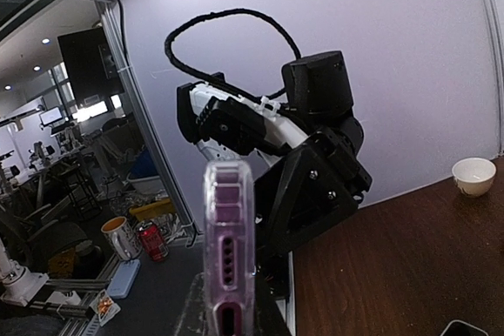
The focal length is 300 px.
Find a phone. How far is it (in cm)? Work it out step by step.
Position in the image: (228, 178)
Opposite edges: (204, 251), (254, 251)
Size in the image = 254 − 204 = 50 px
Real size ≈ 1.1 cm
Depth = focal length × real size / size in the image = 300 × 1.1 / 50 = 6.6 cm
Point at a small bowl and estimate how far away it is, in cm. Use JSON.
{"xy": [473, 174], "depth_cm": 55.4}
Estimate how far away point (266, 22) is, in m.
0.659
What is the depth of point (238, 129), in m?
0.237
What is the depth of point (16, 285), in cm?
65.9
